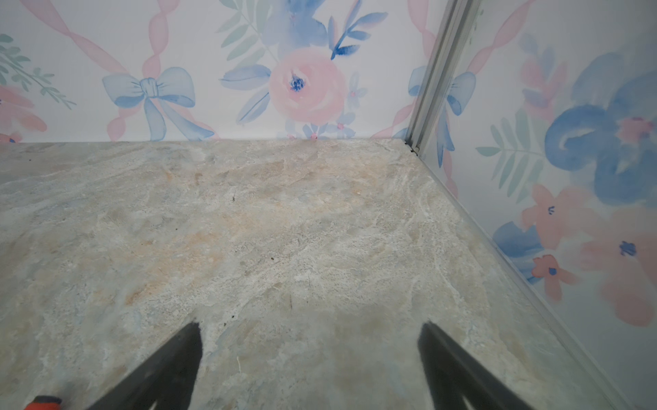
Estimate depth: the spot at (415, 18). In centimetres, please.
37cm
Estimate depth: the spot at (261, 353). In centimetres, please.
19cm
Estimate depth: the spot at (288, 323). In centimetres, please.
20cm
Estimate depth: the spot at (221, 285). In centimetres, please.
23cm
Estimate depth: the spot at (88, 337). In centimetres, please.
19cm
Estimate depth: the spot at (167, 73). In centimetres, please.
37cm
